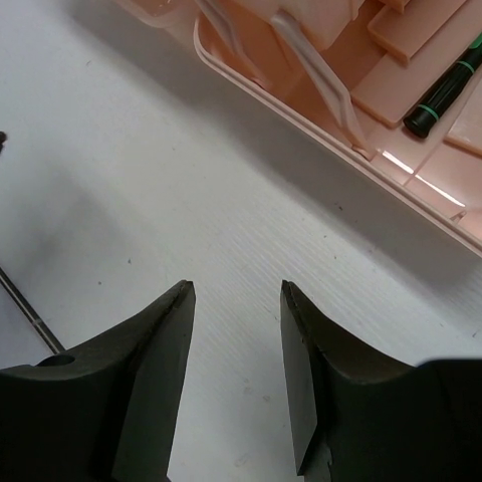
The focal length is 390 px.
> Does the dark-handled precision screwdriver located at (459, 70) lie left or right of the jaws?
right
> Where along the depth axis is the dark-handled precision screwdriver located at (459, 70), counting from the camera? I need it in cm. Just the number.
25.2
